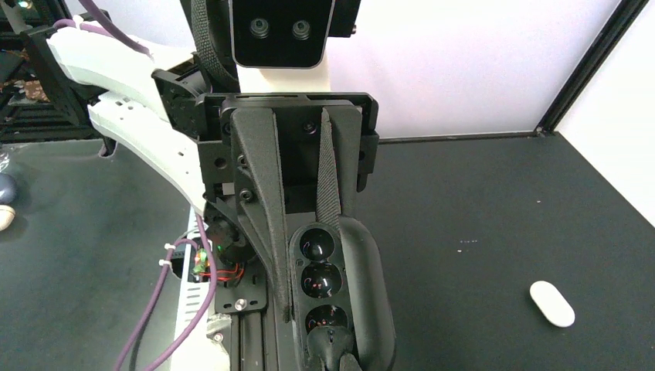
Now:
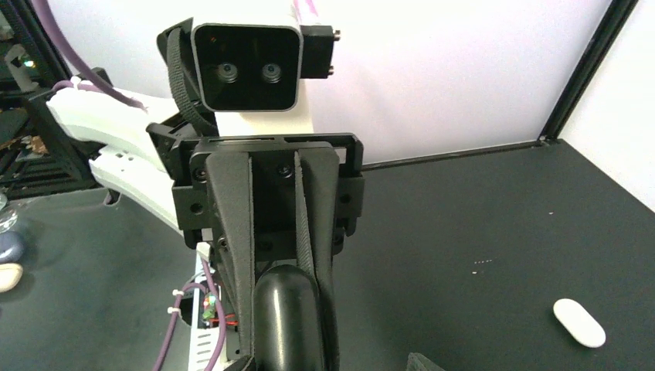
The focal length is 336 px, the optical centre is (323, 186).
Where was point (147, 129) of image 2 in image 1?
[153, 75]
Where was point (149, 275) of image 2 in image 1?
[142, 228]
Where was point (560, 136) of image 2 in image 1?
[556, 129]
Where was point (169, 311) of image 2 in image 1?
[160, 263]
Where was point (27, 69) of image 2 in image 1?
[21, 10]
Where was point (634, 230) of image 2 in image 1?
[615, 224]
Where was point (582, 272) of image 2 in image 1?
[561, 258]
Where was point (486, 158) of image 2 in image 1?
[482, 143]
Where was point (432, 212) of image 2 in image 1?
[425, 191]
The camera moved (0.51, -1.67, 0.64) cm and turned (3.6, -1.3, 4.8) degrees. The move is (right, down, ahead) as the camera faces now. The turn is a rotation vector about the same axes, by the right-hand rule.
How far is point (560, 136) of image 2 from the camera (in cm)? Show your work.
Same point in image 1: (556, 129)
Lens distortion: small
Corrected for the turn = (556, 129) rotated by (-3.6, 1.3, -4.8) degrees = (560, 130)
Shift in y = 130 − 136 = -6 px, too small to triangulate
Depth by eye ≈ 83.3 cm
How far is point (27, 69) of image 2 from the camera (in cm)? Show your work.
Same point in image 1: (21, 10)
Lens distortion: small
Corrected for the turn = (21, 10) rotated by (-3.6, 1.3, -4.8) degrees = (30, 63)
Shift in y = 63 − 69 = -6 px, too small to triangulate
Depth by eye ≈ 89.6 cm
